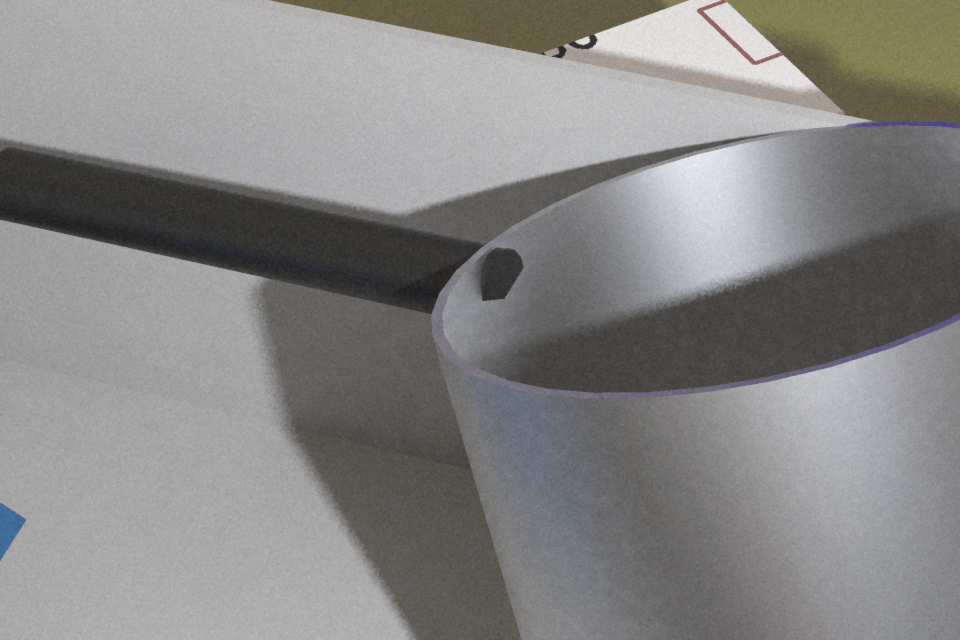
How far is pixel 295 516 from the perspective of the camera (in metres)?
1.033

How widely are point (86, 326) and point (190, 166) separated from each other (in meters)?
0.088

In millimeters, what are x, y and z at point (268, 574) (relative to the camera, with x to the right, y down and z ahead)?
(-65, 78, 1015)

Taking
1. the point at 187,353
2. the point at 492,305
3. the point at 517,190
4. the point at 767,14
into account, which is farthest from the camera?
the point at 767,14

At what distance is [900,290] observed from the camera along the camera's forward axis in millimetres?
919

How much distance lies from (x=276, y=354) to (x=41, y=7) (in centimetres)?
13.8

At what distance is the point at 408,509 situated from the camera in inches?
40.74

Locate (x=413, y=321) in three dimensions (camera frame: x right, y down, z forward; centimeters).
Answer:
(-2.0, 0.0, 101.4)

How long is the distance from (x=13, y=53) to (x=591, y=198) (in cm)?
20.0

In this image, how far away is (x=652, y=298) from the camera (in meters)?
0.923

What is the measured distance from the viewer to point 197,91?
98.2 cm

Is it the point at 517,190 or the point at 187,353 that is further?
the point at 187,353

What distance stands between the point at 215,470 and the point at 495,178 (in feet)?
0.499

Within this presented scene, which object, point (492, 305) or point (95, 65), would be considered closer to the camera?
point (492, 305)

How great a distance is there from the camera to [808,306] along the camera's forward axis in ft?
3.048

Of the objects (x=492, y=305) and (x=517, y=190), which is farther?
(x=517, y=190)

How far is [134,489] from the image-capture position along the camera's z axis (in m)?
1.043

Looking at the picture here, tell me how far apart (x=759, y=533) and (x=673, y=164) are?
0.167 meters

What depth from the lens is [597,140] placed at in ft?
3.088

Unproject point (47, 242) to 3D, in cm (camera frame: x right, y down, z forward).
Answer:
(-13.7, -2.5, 104.7)

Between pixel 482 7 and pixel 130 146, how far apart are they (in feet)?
0.861

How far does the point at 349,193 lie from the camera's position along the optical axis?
0.988m

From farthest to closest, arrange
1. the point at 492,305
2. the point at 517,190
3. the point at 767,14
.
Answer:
the point at 767,14 → the point at 517,190 → the point at 492,305
